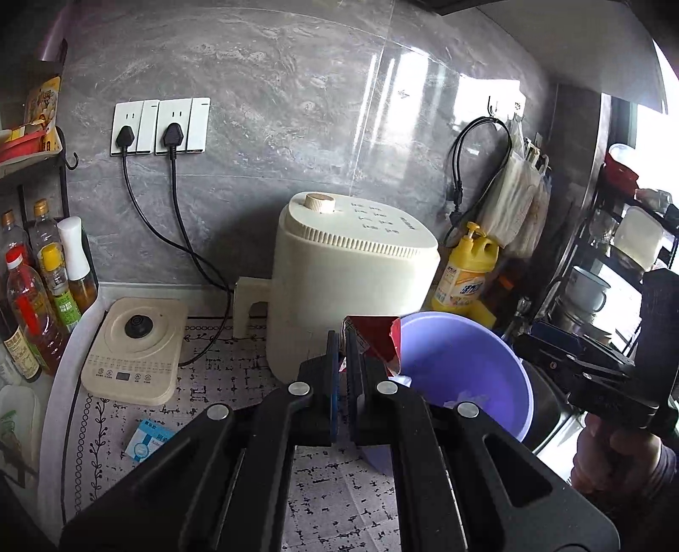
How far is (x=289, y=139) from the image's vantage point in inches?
14.89

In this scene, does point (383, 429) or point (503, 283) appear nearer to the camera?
point (383, 429)

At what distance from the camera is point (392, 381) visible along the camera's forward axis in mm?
82

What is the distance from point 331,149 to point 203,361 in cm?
41.3

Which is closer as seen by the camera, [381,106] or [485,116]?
[381,106]

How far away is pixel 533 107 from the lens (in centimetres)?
45.7

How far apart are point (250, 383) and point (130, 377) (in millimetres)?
191

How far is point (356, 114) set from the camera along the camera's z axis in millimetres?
386

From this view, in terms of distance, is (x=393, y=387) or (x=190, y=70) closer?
(x=393, y=387)

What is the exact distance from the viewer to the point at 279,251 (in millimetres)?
287

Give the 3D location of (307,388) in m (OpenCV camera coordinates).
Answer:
(-0.010, 0.038, 0.079)

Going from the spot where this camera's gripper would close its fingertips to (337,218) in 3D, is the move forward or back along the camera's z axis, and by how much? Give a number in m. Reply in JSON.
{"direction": "forward", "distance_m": 0.165}

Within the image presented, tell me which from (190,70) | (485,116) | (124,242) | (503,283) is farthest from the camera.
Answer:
(503,283)

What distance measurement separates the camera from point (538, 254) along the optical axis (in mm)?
575

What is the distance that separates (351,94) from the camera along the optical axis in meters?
0.365

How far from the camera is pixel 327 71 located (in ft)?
1.088

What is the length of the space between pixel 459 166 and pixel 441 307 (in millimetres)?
337

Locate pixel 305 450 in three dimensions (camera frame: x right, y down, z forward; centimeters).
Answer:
(-4.3, 23.4, 28.5)

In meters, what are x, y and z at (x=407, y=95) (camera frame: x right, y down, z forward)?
(0.126, -0.324, 0.387)

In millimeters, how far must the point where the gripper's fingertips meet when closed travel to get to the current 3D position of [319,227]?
152

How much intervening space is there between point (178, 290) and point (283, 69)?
43.3 cm

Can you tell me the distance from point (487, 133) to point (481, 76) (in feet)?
0.463

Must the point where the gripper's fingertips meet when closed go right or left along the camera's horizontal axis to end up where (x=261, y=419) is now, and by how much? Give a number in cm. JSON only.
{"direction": "left", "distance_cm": 2.2}

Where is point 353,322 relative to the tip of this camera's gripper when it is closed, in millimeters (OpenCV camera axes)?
(8, -9, 2)

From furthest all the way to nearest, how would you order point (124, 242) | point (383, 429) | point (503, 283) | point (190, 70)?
point (503, 283) → point (124, 242) → point (190, 70) → point (383, 429)

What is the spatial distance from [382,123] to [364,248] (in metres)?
0.289

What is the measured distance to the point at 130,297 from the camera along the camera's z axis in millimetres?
398
